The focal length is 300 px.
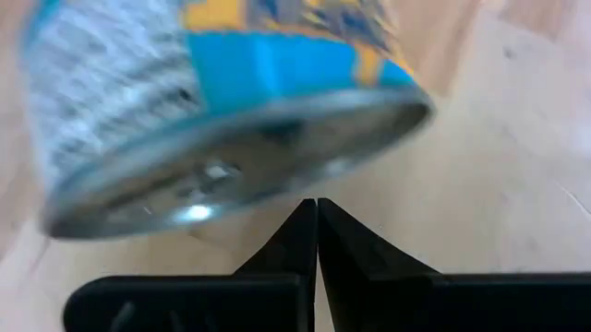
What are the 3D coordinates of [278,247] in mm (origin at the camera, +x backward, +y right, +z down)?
(-69, -4, 19)

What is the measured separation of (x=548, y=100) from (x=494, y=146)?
1.39 inches

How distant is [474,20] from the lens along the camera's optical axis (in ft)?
0.45

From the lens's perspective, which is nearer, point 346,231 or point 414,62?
point 346,231

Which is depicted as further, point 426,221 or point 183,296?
point 426,221

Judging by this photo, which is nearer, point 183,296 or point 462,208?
point 183,296

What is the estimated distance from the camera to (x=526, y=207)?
0.403ft

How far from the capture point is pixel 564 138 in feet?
0.42

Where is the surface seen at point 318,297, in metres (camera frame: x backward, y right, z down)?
(-0.112, 0.009, 0.050)

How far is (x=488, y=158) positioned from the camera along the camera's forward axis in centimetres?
12.6

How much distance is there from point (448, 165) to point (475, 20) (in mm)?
72

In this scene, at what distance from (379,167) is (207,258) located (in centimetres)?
7.6

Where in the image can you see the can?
[222,101]

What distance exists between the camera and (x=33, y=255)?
0.11 metres

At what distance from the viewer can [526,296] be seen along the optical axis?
3.5 cm

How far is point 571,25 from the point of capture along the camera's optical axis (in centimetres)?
14.1

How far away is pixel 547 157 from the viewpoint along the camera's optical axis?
128 mm

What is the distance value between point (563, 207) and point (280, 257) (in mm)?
130
